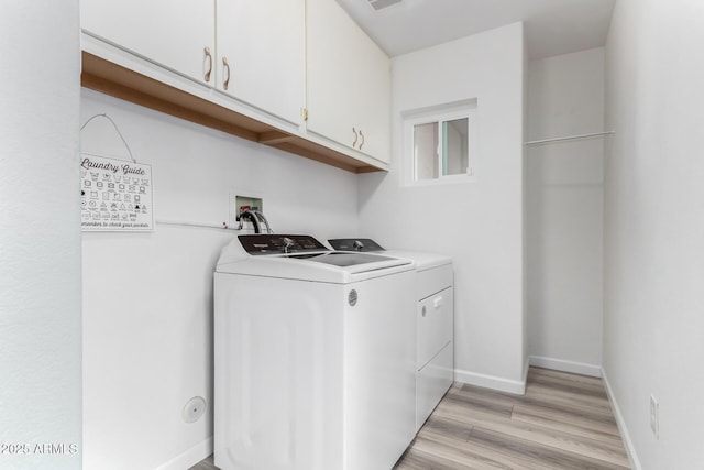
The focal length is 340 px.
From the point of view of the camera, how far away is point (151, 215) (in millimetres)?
1383

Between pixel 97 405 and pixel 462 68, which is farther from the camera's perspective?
pixel 462 68

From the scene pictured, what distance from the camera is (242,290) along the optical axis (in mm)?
1451

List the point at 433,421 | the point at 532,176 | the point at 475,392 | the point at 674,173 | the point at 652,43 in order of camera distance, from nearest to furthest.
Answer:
the point at 674,173 < the point at 652,43 < the point at 433,421 < the point at 475,392 < the point at 532,176

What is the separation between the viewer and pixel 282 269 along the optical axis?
4.43 ft

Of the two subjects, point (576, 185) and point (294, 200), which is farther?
point (576, 185)

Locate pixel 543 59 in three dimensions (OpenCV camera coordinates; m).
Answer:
(1.54, -1.41, 2.73)

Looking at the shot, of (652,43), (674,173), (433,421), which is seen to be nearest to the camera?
(674,173)

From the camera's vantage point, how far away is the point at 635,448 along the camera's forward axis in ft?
4.99

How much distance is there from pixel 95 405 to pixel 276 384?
640 mm

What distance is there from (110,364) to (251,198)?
0.96 meters

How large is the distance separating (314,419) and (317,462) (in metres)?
0.16

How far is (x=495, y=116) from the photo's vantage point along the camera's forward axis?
2.32 m

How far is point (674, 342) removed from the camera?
1080 millimetres

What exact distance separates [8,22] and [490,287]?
247 cm

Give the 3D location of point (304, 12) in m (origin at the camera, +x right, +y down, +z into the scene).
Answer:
(-0.24, -1.13, 1.72)

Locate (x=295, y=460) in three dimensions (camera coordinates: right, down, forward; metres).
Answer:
(-0.22, 0.86, 1.30)

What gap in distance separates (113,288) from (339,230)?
157 centimetres

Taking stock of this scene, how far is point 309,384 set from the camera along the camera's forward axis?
1.26 meters

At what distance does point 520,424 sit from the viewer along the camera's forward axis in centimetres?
188

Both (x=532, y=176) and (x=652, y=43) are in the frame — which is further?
(x=532, y=176)

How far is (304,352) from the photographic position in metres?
1.27

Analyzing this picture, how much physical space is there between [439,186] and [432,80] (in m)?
0.79
